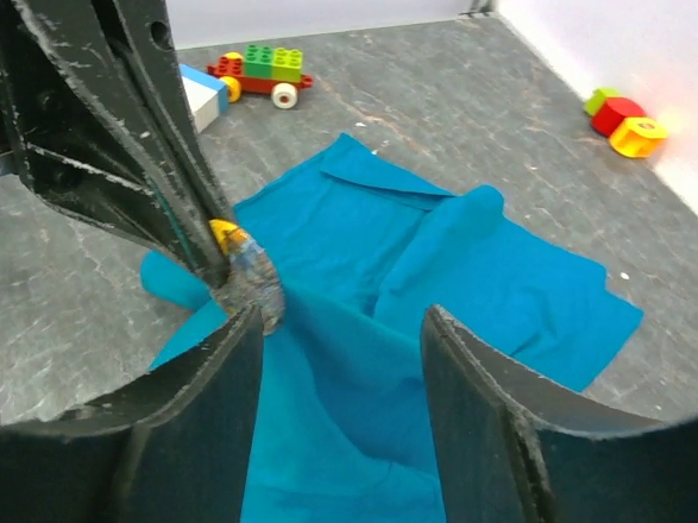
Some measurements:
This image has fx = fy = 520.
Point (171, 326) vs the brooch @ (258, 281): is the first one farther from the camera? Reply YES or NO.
YES

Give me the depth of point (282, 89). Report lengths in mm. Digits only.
570

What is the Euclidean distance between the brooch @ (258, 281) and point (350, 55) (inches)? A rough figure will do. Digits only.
23

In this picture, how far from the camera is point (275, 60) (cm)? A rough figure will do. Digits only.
56

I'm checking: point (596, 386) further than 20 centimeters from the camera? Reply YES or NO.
YES

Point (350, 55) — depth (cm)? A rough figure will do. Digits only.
67

